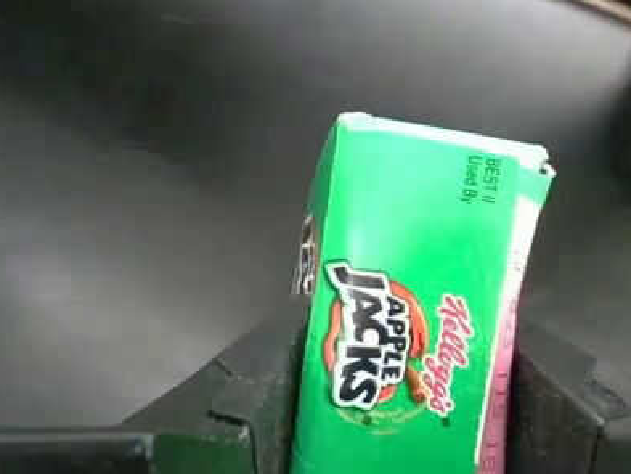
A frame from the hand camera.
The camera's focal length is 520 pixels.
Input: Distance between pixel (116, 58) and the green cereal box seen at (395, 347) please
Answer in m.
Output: 0.283 meters
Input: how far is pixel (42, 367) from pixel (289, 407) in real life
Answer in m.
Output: 0.233 meters
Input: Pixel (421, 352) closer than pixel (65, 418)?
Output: yes
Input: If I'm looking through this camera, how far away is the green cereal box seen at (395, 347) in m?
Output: 0.072 meters
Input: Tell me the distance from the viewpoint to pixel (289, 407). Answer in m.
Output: 0.081 meters
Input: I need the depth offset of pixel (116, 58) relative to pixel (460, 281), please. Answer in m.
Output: 0.226 meters
